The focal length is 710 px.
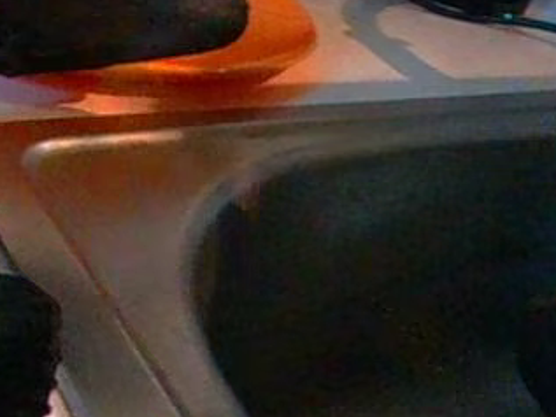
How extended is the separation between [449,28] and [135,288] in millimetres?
386

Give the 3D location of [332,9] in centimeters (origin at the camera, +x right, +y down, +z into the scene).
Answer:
(3.7, -13.6, 49.5)

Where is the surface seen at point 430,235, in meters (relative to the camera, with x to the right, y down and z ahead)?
(0.072, 0.013, 0.334)

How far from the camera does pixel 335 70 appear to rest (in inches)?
15.00

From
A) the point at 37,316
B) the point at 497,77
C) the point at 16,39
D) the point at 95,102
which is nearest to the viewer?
the point at 37,316

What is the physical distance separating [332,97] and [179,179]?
12.8 centimetres

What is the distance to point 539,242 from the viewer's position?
0.376 m

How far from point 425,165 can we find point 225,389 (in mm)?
191

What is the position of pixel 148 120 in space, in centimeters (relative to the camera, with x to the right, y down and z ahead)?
(-4.9, -3.3, 26.7)

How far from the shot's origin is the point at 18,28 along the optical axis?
0.148 meters

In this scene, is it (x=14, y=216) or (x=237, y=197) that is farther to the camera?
(x=237, y=197)

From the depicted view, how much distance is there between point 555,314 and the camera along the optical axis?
0.295 feet

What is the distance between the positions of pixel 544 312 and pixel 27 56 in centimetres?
11.7

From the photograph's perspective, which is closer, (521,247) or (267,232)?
(267,232)

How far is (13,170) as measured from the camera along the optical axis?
218 millimetres

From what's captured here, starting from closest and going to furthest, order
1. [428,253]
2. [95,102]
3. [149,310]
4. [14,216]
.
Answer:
[149,310]
[14,216]
[95,102]
[428,253]

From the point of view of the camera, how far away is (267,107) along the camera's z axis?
30.4 centimetres

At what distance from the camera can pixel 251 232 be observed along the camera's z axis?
25.5cm

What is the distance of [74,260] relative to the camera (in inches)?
7.35

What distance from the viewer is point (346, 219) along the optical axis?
0.297 m

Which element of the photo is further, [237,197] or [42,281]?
[237,197]

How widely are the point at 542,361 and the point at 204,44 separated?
0.345 ft

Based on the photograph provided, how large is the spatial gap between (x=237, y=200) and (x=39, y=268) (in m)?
0.084
